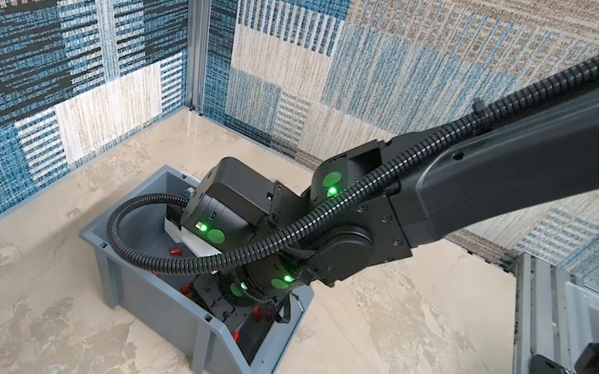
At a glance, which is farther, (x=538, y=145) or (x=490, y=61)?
(x=490, y=61)

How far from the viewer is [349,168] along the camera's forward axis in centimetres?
27.0

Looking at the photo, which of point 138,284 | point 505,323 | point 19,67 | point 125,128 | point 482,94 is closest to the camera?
point 138,284

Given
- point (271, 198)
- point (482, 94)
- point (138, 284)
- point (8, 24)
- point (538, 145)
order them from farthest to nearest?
point (482, 94) → point (8, 24) → point (138, 284) → point (271, 198) → point (538, 145)

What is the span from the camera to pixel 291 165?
72.8 centimetres

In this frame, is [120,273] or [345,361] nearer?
[120,273]

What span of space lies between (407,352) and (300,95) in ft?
1.56

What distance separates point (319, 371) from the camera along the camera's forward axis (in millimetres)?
429

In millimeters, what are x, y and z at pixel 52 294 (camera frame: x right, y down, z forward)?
(-319, 130, 389)

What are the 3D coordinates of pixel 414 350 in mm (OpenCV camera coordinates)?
(147, 205, 492)

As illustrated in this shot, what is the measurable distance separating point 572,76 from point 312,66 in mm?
518

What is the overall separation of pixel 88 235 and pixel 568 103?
1.277 feet

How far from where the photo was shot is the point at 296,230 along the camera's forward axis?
0.24 metres

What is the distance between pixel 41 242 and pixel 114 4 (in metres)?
0.38

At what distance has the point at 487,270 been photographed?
648 mm

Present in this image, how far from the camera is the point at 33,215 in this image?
1.529 feet

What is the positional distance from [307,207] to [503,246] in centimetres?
55.3

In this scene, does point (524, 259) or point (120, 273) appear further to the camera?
point (524, 259)

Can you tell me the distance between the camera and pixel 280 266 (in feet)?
0.95

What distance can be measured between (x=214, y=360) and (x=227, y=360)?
0.03 metres

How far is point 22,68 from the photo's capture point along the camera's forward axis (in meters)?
0.44

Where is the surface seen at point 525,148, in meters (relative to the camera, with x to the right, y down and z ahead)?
(0.117, -0.018, 0.222)

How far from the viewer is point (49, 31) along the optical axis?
46.1 centimetres
